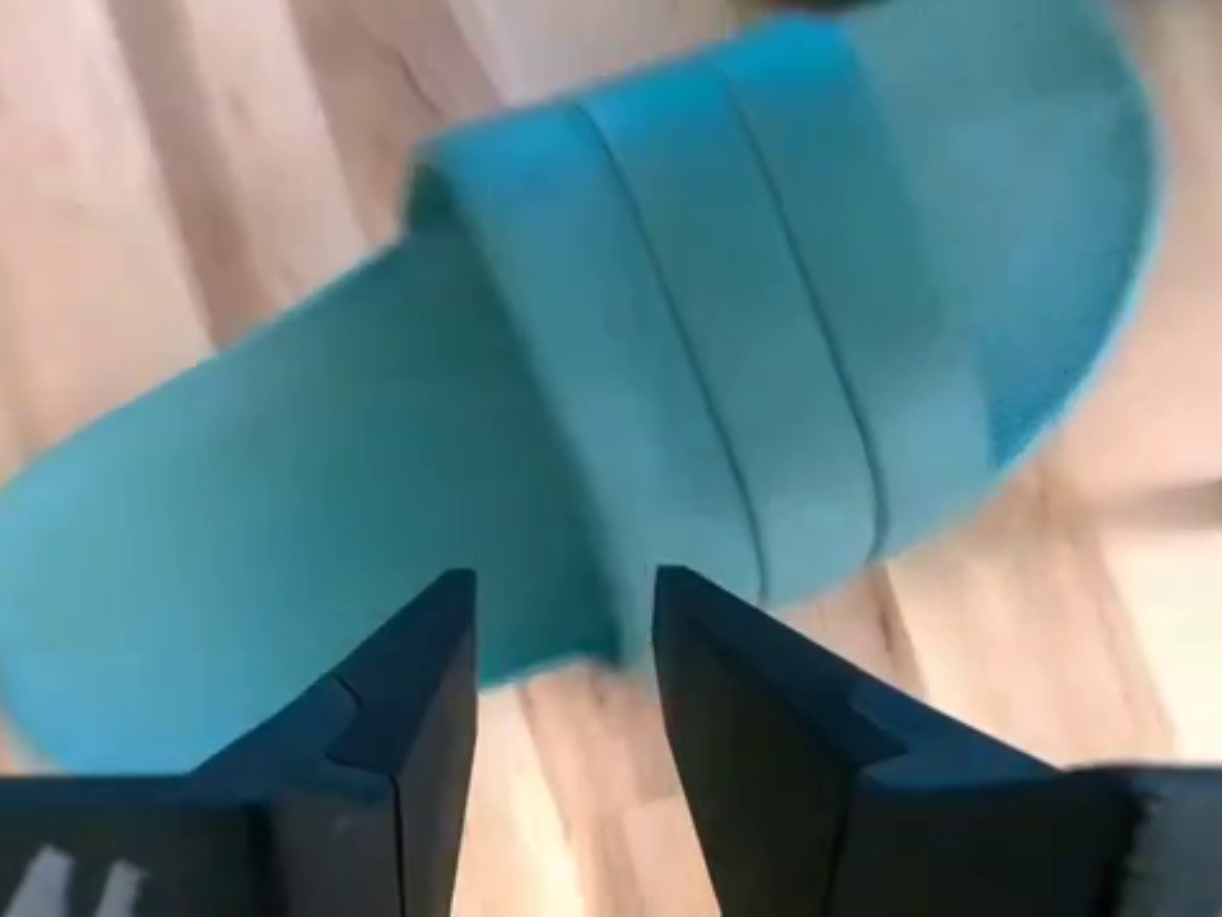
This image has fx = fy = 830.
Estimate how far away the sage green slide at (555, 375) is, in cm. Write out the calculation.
True span ≈ 9.8 cm
Edge pixels: (471, 128), (644, 632)
Apparent span = √((644 − 471)² + (632 − 128)²) = 533 px
Depth = focal length × true span / apparent span = 830 × 9.8 / 533 = 15.3 cm
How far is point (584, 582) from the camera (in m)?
0.18
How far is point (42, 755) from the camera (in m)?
0.20
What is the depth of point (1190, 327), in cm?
16.9
